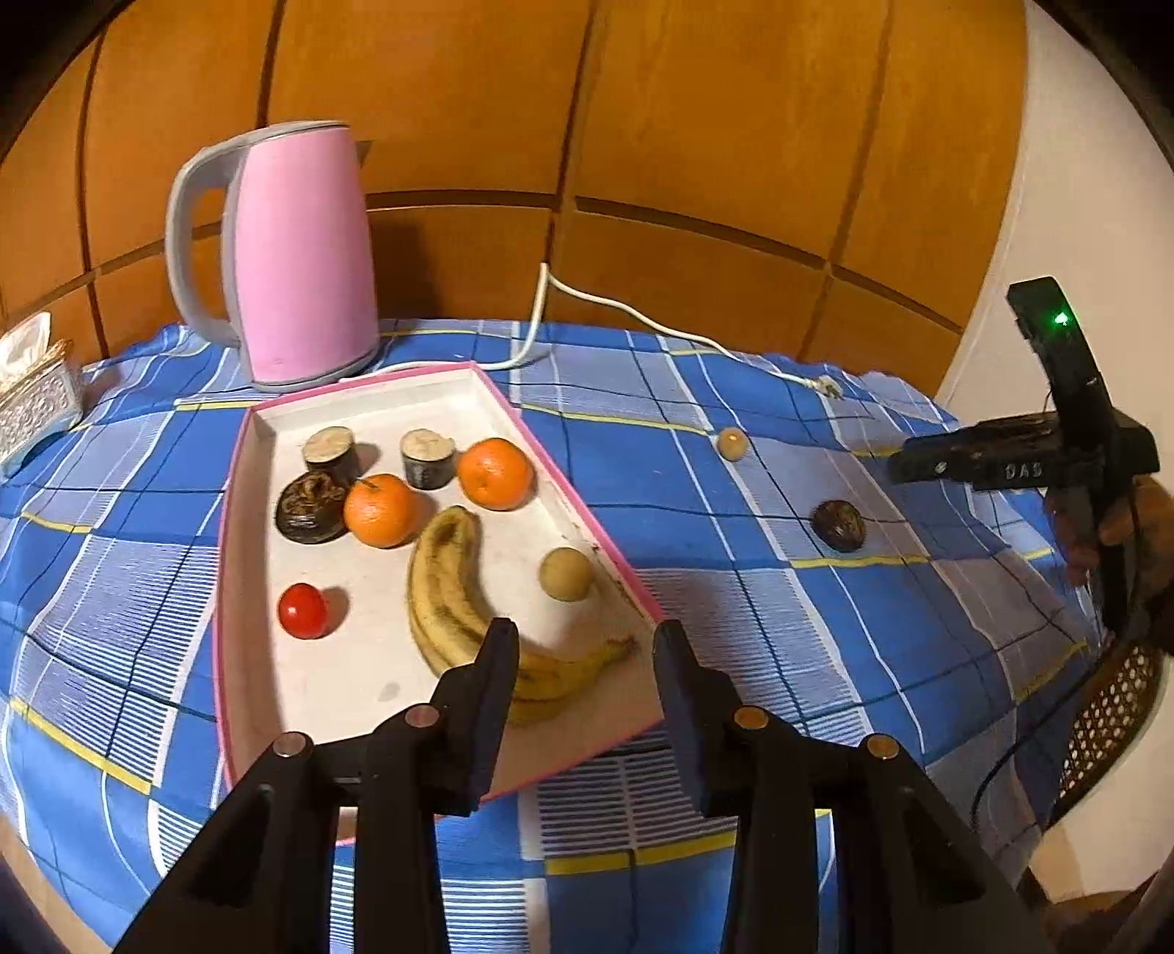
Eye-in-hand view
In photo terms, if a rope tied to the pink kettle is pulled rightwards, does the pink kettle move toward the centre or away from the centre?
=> toward the centre
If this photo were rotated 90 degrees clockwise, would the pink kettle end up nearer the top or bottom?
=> top
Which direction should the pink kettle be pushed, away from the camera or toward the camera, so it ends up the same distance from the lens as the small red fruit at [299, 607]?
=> toward the camera
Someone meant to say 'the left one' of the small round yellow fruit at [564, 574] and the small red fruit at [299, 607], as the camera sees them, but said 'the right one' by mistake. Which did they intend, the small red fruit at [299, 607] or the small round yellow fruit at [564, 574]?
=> the small red fruit
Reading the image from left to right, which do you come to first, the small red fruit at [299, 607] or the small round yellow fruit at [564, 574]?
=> the small red fruit
